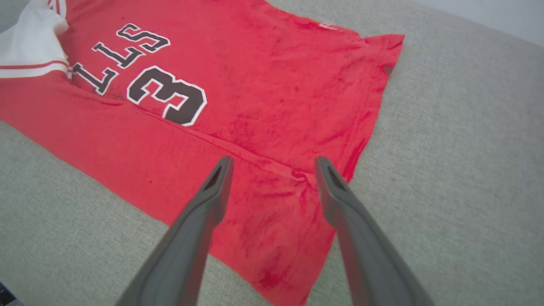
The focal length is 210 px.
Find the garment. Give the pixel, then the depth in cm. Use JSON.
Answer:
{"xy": [255, 85], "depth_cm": 19.9}

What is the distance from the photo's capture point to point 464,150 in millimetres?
174

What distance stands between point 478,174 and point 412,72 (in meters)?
0.111

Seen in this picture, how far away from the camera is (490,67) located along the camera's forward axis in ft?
0.704

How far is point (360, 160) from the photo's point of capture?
171mm

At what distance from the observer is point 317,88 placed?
19.6cm

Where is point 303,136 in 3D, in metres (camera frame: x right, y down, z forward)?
(0.028, -0.012, 0.177)

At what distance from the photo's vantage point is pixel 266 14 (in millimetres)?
232

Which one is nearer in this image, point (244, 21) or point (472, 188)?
point (472, 188)

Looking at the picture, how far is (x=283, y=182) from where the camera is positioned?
0.529 ft

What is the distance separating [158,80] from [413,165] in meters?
0.247

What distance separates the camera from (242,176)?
0.538ft

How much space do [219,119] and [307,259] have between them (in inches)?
5.19

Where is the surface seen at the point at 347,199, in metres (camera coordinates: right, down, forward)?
(0.030, 0.018, 0.078)

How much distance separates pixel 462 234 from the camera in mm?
151

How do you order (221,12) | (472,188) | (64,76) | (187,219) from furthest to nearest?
1. (221,12)
2. (64,76)
3. (472,188)
4. (187,219)

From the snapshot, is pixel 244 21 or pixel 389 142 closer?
pixel 389 142

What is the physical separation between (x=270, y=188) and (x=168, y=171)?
8.2cm
